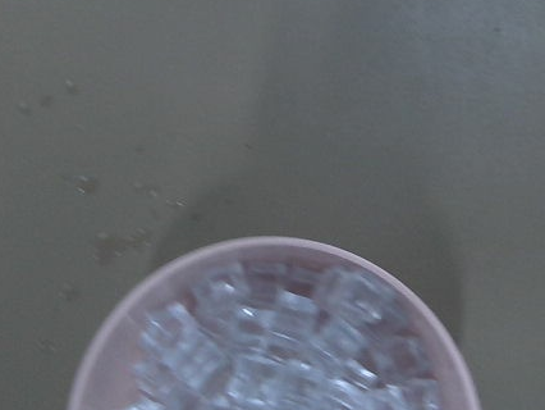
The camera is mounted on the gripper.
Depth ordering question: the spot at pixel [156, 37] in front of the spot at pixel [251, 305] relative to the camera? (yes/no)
No
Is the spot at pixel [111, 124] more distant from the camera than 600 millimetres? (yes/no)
No
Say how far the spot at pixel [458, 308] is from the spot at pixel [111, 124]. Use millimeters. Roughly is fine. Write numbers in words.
Two hundred fifty-nine millimetres
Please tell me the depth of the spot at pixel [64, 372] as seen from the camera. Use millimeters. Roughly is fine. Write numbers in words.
Four hundred six millimetres
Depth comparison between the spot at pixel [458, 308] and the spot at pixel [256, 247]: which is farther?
The spot at pixel [458, 308]
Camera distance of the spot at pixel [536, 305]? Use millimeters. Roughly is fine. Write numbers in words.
Three hundred forty-eight millimetres
